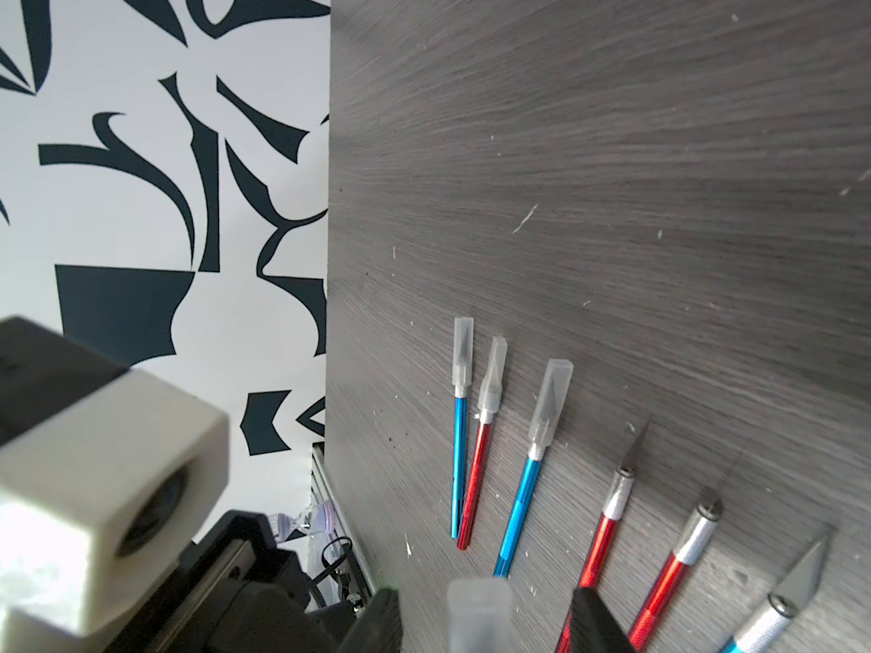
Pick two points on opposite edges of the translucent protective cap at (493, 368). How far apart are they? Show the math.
Actual span ≈ 4.2 cm
Edge pixels: (487, 413), (498, 336)
Apparent span = √((498 - 487)² + (413 - 336)²) = 78 px
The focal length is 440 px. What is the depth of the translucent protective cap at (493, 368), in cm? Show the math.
Distance from the camera = focal length · actual span / apparent span = 440 · 4.2 / 78 = 23.7 cm
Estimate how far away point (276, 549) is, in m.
0.165
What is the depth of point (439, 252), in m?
0.315
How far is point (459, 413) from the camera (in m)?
0.281
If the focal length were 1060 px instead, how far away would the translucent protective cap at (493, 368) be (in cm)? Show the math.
Distance from the camera = focal length · actual span / apparent span = 1060 · 4.2 / 78 = 57.1 cm
